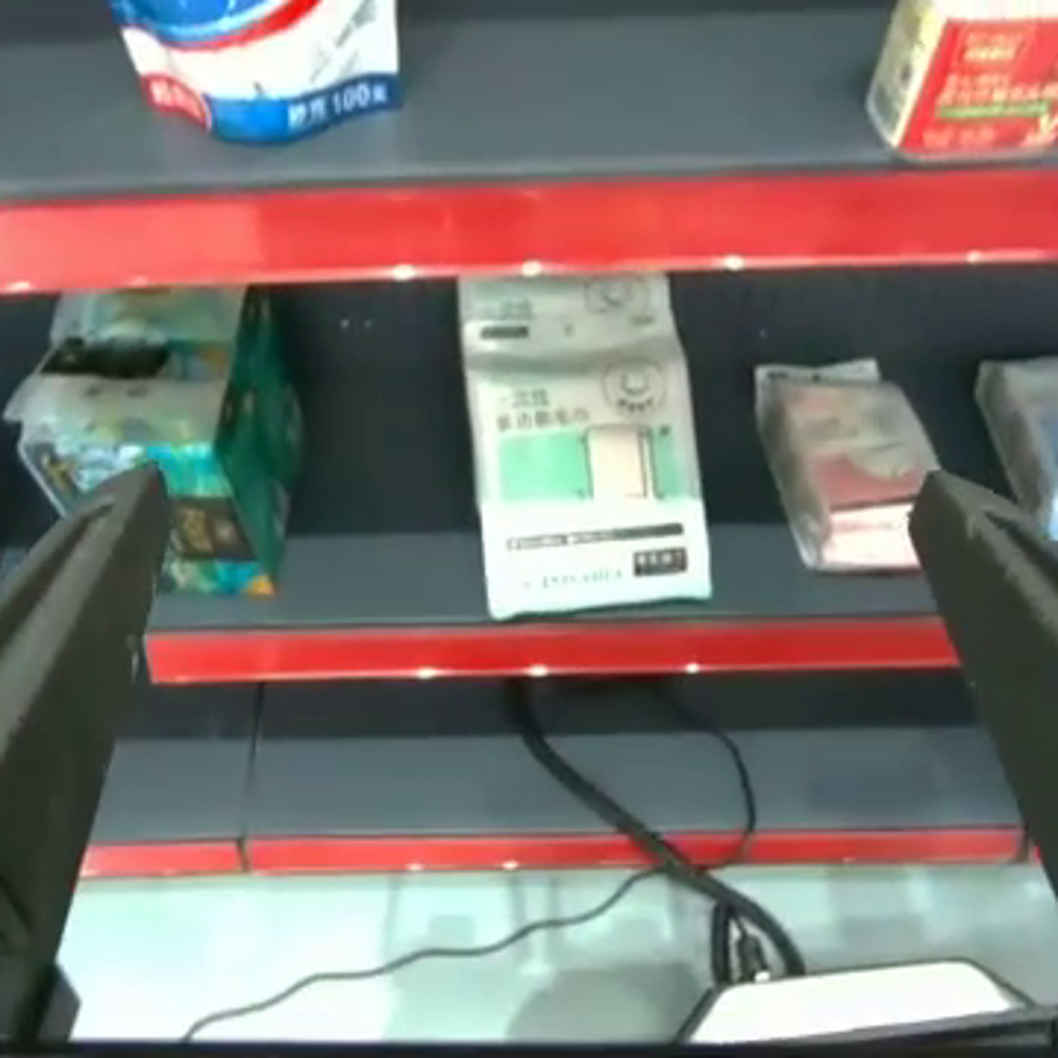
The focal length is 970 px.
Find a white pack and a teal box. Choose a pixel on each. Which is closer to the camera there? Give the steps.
White pack: at (589, 498), depth ≈ 72.9 cm
Teal box: at (160, 386), depth ≈ 61.7 cm
Comparison: 61.7 < 72.9
Answer: teal box
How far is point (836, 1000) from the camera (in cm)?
89.8
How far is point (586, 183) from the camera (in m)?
0.424
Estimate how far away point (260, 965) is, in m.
1.057
